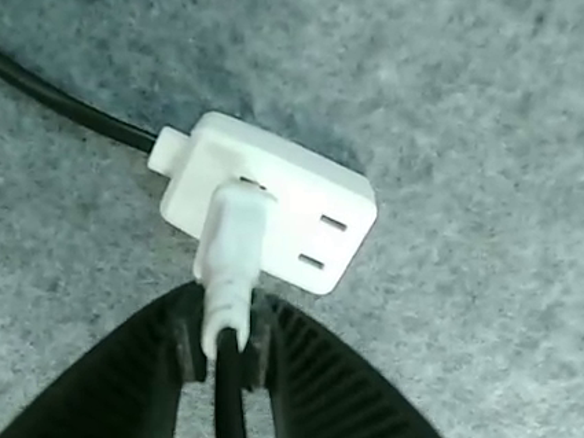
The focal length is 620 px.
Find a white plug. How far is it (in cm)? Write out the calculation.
Location: (234, 239)
Edge pixels: (207, 359), (246, 182)
Apparent size = sqrt((246 - 207)**2 + (359 - 182)**2) = 181 px
Actual size ~ 3.7 cm
Distance from the camera = focal length * actual size / apparent size = 620 * 3.7 / 181 = 12.7 cm
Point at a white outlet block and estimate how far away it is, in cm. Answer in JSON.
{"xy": [293, 212], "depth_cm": 13.5}
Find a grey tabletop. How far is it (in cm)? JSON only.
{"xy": [532, 109], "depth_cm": 14.0}
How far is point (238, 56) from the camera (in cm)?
13.3
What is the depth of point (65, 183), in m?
0.147
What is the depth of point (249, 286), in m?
0.119
